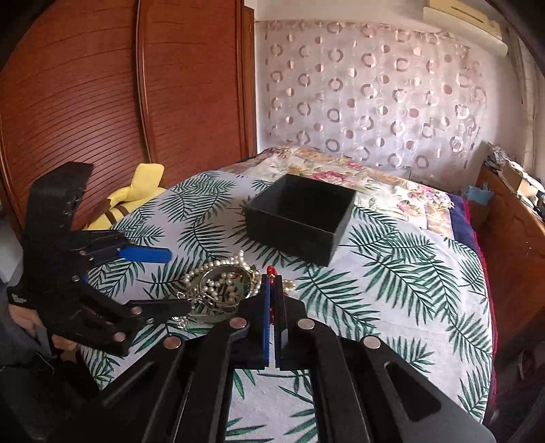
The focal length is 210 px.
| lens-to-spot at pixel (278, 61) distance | 167 centimeters |
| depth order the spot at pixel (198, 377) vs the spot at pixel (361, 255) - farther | the spot at pixel (361, 255) |
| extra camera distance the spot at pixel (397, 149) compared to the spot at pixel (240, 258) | 137 centimeters |
